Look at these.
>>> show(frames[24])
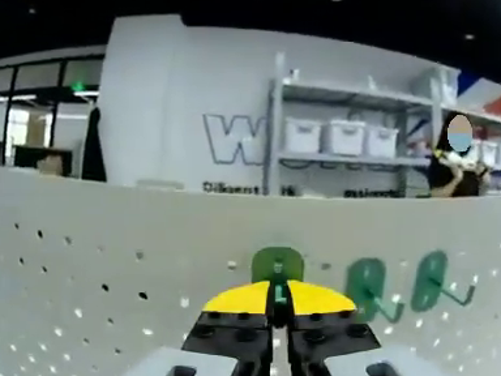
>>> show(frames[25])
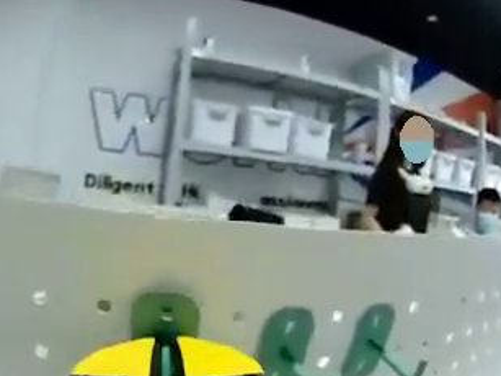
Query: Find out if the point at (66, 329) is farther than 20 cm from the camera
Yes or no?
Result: No.
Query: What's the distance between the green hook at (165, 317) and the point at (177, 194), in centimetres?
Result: 207.2 cm.
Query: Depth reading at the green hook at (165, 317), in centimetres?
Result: 12.0 cm.
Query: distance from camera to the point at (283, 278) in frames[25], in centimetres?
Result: 13.9 cm.
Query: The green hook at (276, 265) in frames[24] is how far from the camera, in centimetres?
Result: 12.4 cm.
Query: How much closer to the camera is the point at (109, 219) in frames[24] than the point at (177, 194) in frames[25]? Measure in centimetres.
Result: 200.3 cm.
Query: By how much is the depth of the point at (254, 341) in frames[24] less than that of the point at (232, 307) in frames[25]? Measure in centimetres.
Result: 6.1 cm.
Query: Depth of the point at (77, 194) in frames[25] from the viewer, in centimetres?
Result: 228.1 cm.
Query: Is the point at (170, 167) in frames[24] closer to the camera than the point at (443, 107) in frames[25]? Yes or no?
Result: Yes.
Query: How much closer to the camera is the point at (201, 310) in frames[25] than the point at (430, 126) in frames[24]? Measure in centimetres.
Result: 237.2 cm.
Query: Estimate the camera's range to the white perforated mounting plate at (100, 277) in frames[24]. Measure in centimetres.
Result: 14.6 cm.
